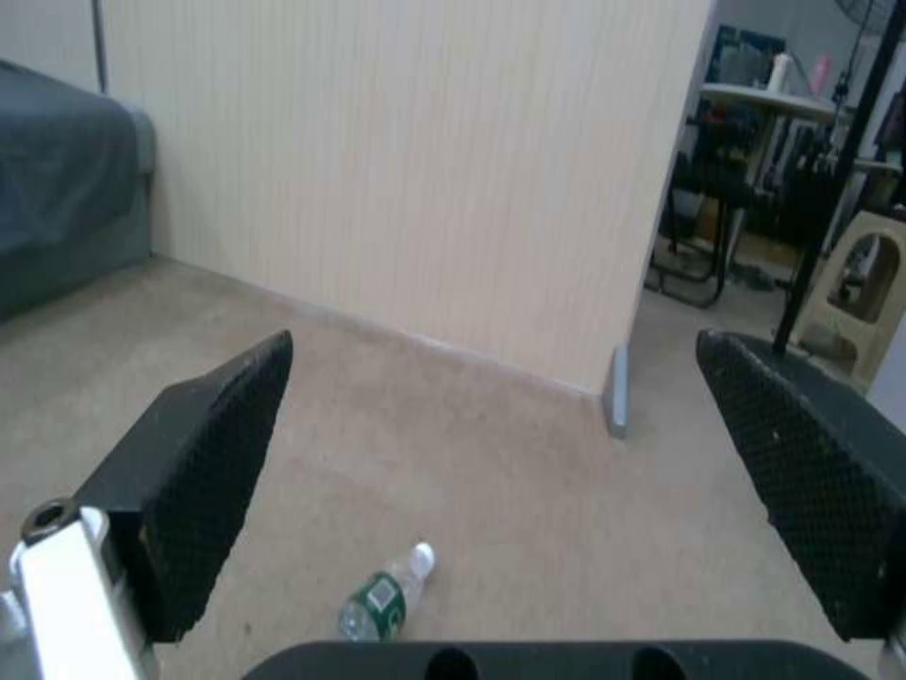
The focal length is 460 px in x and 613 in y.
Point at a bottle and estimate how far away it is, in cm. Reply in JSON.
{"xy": [385, 595], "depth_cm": 51.8}
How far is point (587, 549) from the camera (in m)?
0.72
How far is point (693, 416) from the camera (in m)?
1.15
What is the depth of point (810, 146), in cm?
433.3
